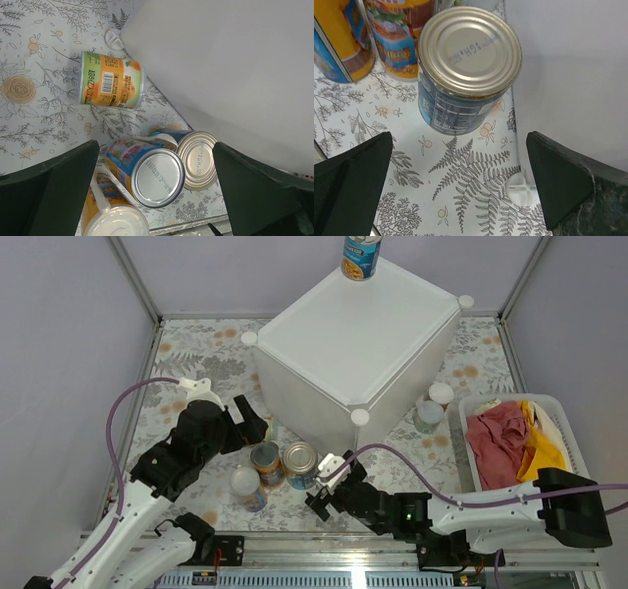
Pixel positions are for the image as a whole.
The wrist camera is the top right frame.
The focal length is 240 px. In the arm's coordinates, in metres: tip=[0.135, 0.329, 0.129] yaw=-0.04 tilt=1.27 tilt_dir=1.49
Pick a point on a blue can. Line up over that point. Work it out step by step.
Blue can: at (468, 69)
Where the gripper would land: (447, 166)
Gap right in the image: about 0.007 m
Gap up in the image: about 0.055 m
Image right, in the arm's axes = (cos(yaw), sin(yaw)) = (cos(-0.04), sin(-0.04)) = (0.999, -0.040)
Image up, in the arm's axes = (-sin(yaw), cos(yaw)) = (0.040, 0.999)
Move = gap right * image right + gap up * image up = 0.007 * (0.999, -0.040) + 0.055 * (0.040, 0.999) = (0.009, 0.055) m
Target = tip + move = (0.135, 0.329) + (0.009, 0.055) = (0.144, 0.384) m
Length of the move = sqrt(0.009^2 + 0.055^2) = 0.056 m
Already lined up (within 0.02 m)? 0.056 >= 0.02, so no
